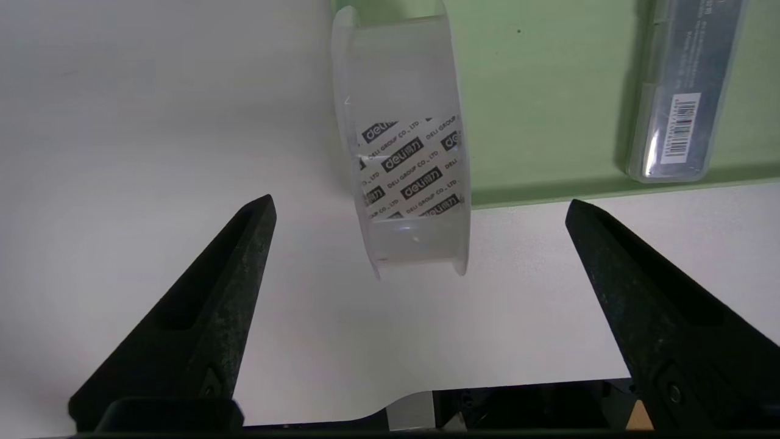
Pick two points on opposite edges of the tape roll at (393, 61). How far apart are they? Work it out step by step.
Actual span ≈ 3.5 cm
Edge pixels: (345, 149), (462, 132)
Span in the image = √((462 − 345)² + (149 − 132)²) = 118 px
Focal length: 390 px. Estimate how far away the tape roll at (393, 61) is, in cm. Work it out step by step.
Distance from the camera = focal length × actual span / span in the image = 390 × 3.5 / 118 = 11.6 cm
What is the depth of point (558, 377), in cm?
27.2
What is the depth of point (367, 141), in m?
0.115
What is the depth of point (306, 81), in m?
0.203
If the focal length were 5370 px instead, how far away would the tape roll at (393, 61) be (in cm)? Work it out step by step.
Distance from the camera = focal length × actual span / span in the image = 5370 × 3.5 / 118 = 159.3 cm
